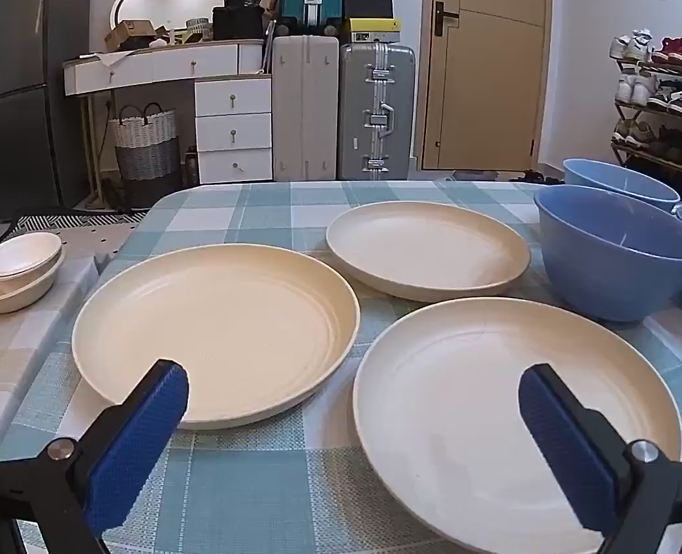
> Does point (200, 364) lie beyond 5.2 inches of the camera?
yes
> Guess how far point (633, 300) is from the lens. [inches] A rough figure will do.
12 inches
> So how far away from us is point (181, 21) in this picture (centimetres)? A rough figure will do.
204 centimetres
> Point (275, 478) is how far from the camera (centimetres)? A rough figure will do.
22 centimetres
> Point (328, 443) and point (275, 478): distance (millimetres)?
44 millimetres
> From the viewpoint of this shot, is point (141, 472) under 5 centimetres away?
no
